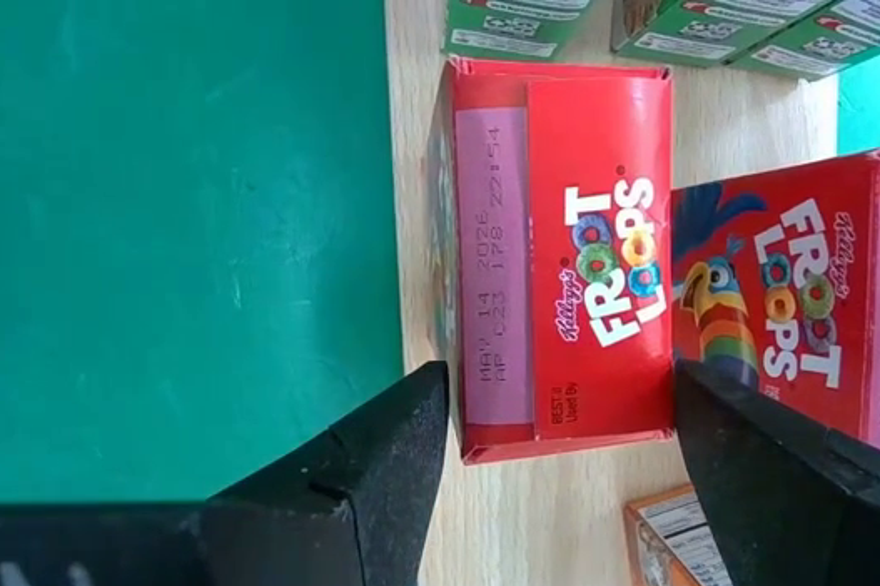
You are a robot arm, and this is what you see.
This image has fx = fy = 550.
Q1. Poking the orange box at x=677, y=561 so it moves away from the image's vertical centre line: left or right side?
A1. Left

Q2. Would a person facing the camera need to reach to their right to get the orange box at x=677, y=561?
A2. No

